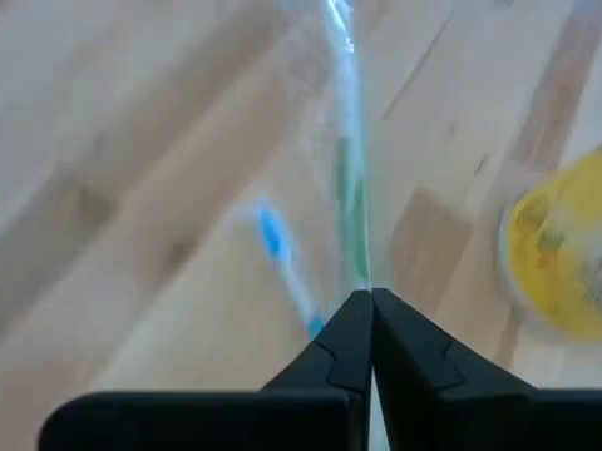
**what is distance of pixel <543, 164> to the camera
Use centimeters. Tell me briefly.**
The image puts pixel <543, 164> at a depth of 29.0 cm.

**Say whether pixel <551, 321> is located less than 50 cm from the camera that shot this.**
yes

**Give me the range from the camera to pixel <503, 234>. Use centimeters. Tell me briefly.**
Pixel <503, 234> sits 25.5 cm from the camera.

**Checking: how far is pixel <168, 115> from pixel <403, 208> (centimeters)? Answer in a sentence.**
The actual distance between pixel <168, 115> and pixel <403, 208> is close to 15.0 cm.

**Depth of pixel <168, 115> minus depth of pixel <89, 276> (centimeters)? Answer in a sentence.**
Measured from the camera, pixel <168, 115> sits behind pixel <89, 276> by 3.9 cm.

